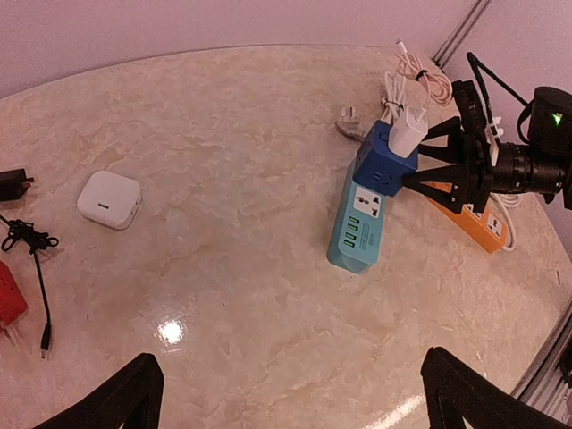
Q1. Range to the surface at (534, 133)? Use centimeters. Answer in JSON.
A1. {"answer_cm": 26.5}

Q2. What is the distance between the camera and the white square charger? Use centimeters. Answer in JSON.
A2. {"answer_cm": 30.0}

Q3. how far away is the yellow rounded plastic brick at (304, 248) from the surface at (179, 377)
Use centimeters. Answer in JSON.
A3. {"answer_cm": null}

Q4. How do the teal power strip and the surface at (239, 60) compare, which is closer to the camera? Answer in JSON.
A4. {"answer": "teal power strip"}

